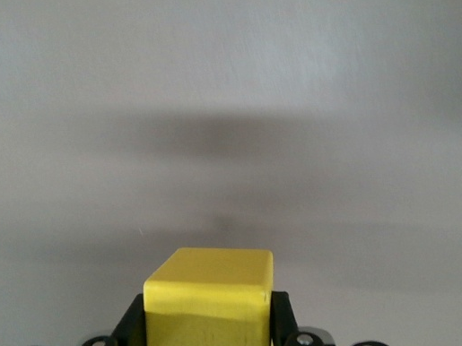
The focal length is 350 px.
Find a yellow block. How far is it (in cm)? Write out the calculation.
Pixel: (207, 298)
Edges: (146, 322), (268, 322)
Apparent size = 268 − 146 = 122 px
Physical size ≈ 4.9 cm
Depth = focal length × physical size / apparent size = 350 × 4.9 / 122 = 14.1 cm
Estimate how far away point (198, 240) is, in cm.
27.5
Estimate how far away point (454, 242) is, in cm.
25.8
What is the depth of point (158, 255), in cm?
28.1
